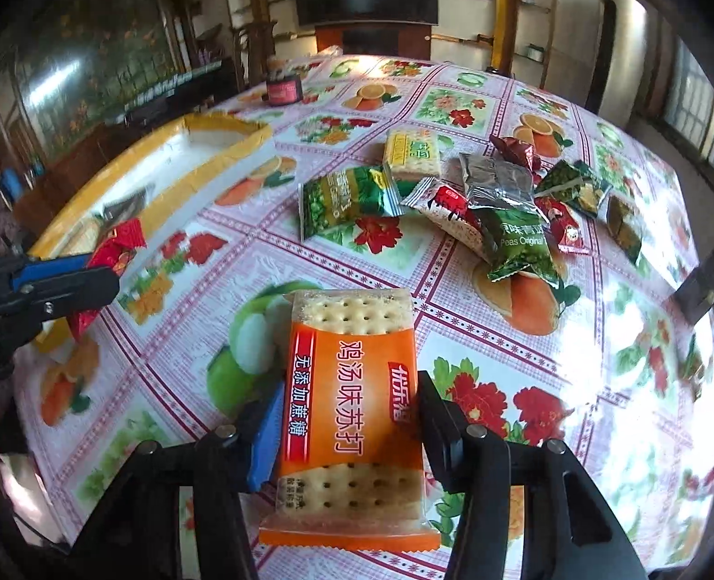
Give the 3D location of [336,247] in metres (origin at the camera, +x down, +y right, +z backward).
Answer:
(-0.027, -0.013, -0.178)

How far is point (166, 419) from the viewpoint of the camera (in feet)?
0.371

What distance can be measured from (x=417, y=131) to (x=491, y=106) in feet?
0.549

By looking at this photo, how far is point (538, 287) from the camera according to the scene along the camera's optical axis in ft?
0.513

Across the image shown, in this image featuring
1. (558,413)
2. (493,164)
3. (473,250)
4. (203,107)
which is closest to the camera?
(558,413)

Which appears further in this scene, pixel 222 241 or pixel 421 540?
pixel 222 241

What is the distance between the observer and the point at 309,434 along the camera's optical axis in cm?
9.2

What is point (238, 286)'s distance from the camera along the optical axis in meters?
0.163

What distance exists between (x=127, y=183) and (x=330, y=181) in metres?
0.295

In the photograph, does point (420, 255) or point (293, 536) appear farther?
point (420, 255)

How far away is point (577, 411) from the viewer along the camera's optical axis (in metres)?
0.108

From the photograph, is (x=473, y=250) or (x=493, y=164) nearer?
(x=473, y=250)

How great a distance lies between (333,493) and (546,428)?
0.108 m

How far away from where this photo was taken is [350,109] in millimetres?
335

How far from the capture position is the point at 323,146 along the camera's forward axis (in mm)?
266

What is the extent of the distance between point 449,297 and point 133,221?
0.176 m

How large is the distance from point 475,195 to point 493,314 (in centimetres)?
8.6

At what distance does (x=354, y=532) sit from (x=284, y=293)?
127 millimetres

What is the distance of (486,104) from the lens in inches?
11.58

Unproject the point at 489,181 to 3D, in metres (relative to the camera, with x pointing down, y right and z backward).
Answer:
(-0.082, 0.098, -0.182)

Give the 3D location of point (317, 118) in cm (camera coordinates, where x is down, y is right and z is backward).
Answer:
(-22.8, -5.1, -32.2)

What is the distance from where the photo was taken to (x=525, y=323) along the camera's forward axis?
14.3 cm

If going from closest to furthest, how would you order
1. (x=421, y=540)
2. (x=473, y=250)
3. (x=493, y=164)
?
(x=421, y=540) < (x=473, y=250) < (x=493, y=164)
